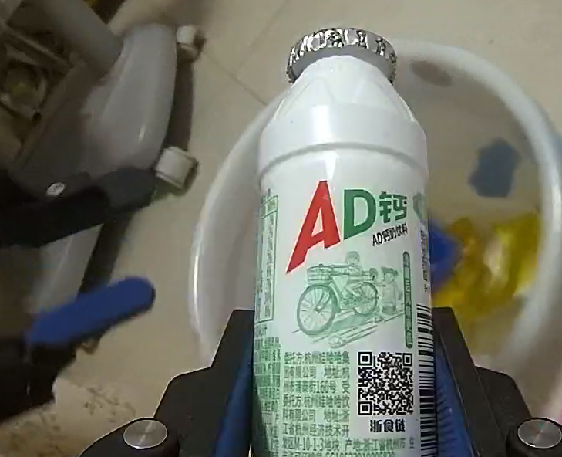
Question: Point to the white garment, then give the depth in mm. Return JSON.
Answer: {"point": null, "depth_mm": null}

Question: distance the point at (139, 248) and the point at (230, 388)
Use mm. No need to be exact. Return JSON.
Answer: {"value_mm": 843}

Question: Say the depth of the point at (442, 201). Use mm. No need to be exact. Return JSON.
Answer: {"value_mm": 353}

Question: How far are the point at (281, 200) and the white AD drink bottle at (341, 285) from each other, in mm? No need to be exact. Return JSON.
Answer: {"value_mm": 22}

